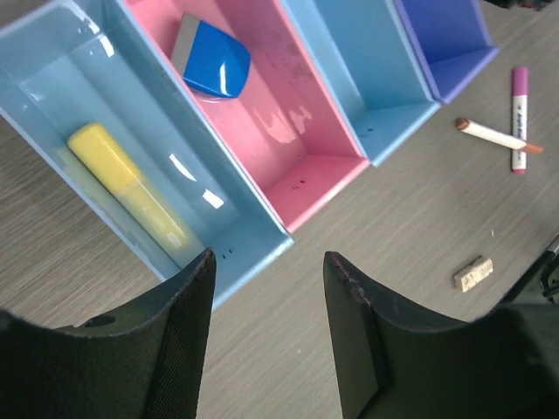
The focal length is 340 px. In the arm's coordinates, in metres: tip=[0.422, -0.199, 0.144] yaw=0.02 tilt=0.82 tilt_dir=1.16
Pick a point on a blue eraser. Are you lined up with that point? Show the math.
Blue eraser: pixel (212, 61)
Where the gripper would land, going straight down: (207, 212)
Gap right in the picture ≈ 0.001 m
Gap up in the picture ≈ 0.105 m
Picture right, in the arm's axes = (cos(yaw), sin(yaw)) = (cos(0.02), sin(0.02)) = (1.000, 0.020)
Picture up, in the arm's axes = (-sin(yaw), cos(yaw)) = (-0.020, 1.000)
Move = gap right * picture right + gap up * picture up = 0.001 * (1.000, 0.020) + 0.105 * (-0.020, 1.000) = (-0.001, 0.105) m
Goal = tip + move = (0.422, -0.199) + (-0.001, 0.105) = (0.421, -0.094) m
Distance to move = sqrt((-0.001)^2 + 0.105^2) = 0.105 m
Lined up (within 0.02 m)? 0.105 >= 0.02, so no
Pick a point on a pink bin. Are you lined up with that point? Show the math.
Pink bin: pixel (284, 130)
Where the gripper would land, going straight down: (207, 212)
Gap right in the picture ≈ 0.064 m
Gap up in the picture ≈ 0.064 m
Picture right, in the arm's axes = (cos(yaw), sin(yaw)) = (cos(0.02), sin(0.02)) = (1.000, 0.020)
Picture up, in the arm's axes = (-sin(yaw), cos(yaw)) = (-0.020, 1.000)
Move = gap right * picture right + gap up * picture up = 0.064 * (1.000, 0.020) + 0.064 * (-0.020, 1.000) = (0.063, 0.065) m
Goal = tip + move = (0.422, -0.199) + (0.063, 0.065) = (0.485, -0.134) m
Distance to move = sqrt(0.063^2 + 0.065^2) = 0.091 m
Lined up (within 0.02 m)? 0.091 >= 0.02, so no
